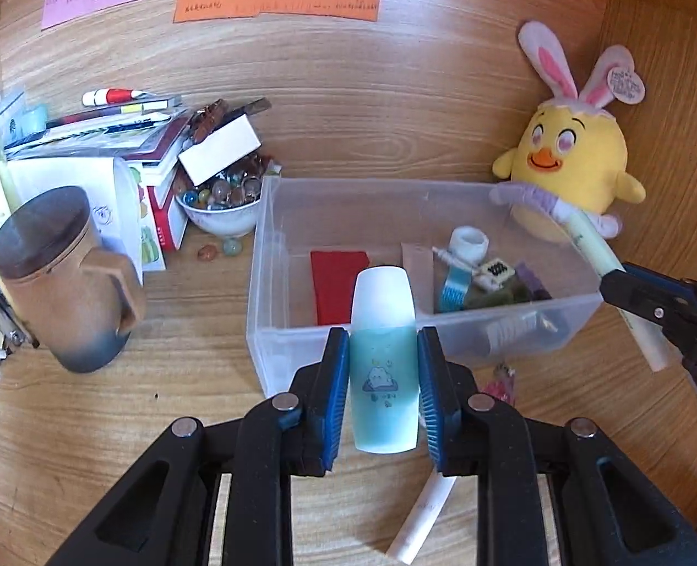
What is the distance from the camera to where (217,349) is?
9.46 inches

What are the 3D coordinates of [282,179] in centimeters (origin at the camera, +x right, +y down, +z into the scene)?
(-5.7, -8.6, 27.3)

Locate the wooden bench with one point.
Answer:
(82, 448)

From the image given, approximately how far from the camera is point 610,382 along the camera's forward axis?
225mm

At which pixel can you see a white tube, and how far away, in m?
(424, 520), 0.153 m

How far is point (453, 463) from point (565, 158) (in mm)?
347

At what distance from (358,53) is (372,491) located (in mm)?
383

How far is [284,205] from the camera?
0.290 metres

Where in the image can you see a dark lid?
(42, 231)

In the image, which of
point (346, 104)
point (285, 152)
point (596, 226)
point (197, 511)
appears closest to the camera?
point (197, 511)

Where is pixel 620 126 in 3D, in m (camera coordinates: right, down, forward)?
(0.347, -0.197, 0.295)

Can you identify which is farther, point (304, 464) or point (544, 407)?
point (544, 407)

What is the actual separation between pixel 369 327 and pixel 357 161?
0.309 metres

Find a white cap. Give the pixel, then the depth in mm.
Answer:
(382,299), 127 mm

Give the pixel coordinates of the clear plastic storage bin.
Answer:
[275,283]

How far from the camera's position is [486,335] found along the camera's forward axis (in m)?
0.206

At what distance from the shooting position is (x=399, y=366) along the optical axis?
0.113m

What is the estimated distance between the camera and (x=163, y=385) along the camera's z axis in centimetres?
21.2

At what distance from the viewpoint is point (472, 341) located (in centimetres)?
20.8

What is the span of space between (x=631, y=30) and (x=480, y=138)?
0.280 m

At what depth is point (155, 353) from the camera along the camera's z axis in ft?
0.754

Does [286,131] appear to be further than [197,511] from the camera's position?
Yes

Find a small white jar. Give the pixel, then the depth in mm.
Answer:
(468, 244), 309 mm
